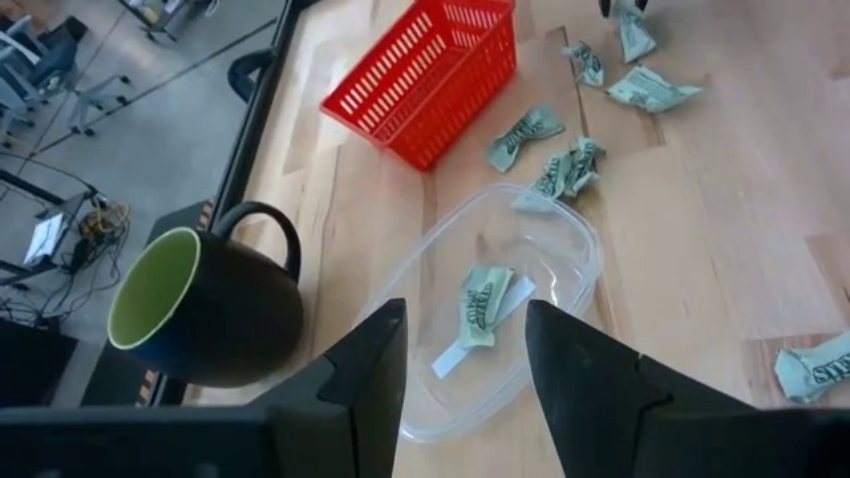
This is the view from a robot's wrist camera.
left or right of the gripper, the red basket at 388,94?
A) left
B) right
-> A
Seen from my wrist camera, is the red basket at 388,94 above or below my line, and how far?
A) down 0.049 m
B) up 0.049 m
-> B
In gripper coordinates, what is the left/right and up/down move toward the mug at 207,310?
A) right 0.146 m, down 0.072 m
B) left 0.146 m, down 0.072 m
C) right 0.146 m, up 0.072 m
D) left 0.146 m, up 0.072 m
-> B
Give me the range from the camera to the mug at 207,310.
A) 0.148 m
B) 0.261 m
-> B
